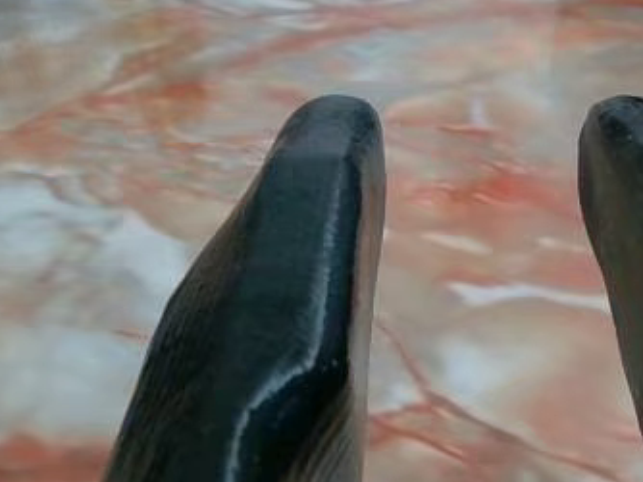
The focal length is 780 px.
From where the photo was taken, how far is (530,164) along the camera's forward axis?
0.32 meters

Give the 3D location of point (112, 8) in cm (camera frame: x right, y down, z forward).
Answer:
(-14.3, -16.0, 52.0)

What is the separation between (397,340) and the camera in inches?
9.27

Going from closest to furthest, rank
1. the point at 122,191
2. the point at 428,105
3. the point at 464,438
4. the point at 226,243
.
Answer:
the point at 226,243, the point at 464,438, the point at 122,191, the point at 428,105

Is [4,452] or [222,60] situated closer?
[4,452]

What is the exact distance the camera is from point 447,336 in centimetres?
23.5

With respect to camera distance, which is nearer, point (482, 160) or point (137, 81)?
point (482, 160)

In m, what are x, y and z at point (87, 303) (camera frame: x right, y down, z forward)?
(-0.076, 0.019, 0.257)

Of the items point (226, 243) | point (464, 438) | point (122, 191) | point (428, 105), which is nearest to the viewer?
point (226, 243)

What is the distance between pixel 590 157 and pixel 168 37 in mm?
406

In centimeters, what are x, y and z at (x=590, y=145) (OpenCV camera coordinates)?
(3.5, -1.3, 9.8)

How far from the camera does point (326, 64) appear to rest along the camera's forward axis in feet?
1.38

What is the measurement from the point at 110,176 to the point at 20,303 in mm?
83

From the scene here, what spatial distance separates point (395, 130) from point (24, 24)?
0.29 m

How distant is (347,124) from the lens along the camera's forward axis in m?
0.09

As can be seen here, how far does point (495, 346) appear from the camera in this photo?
0.23m

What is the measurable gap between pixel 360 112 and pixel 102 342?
0.17 meters

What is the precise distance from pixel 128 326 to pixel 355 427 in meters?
0.19

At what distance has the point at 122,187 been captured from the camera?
31.8 cm

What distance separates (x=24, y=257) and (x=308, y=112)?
21.6 centimetres

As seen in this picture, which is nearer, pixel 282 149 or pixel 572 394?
pixel 282 149

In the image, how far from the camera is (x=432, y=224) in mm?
285

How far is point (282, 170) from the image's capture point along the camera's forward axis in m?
0.08
